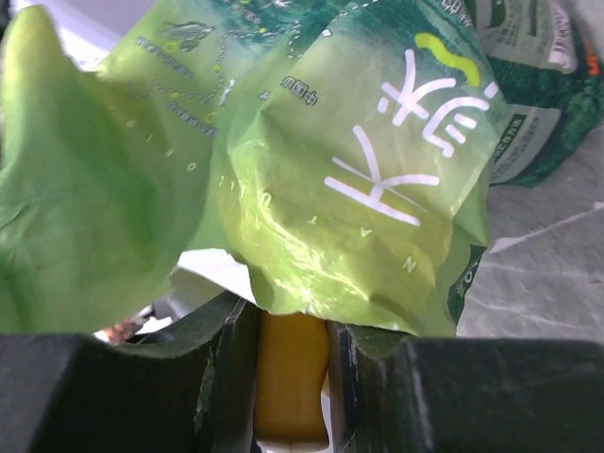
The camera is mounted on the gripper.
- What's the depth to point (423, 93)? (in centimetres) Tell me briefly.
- Roughly 9.0 cm from the viewpoint.
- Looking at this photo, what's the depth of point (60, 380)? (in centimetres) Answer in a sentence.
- It's about 3.2 cm away.
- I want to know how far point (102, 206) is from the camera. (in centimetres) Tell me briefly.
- Depth: 10.8 cm.
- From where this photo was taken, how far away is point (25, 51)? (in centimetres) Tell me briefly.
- Roughly 11.4 cm.
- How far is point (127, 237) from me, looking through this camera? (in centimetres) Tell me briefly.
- Maybe 11.0 cm.
